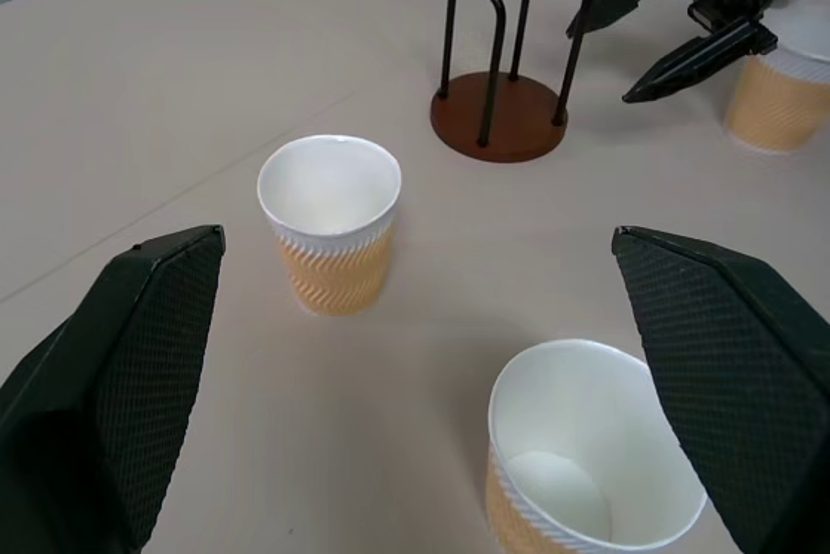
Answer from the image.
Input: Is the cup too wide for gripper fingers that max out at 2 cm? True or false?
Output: true
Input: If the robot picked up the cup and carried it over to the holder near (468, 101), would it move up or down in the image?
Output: up
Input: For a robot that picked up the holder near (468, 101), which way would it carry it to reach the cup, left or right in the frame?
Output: left
